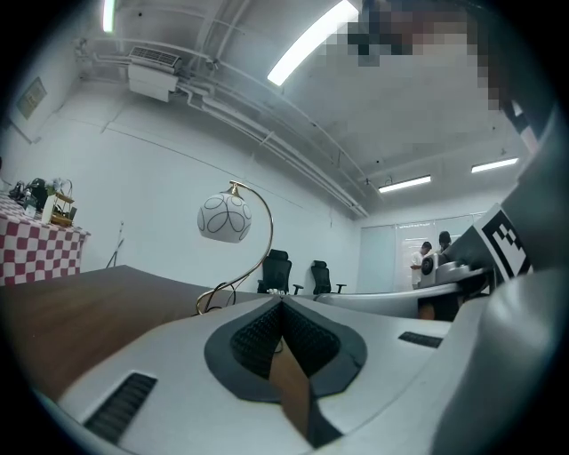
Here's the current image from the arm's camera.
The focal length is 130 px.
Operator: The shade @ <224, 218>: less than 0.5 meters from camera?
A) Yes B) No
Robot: A
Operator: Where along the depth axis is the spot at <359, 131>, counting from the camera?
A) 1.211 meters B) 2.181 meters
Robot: B
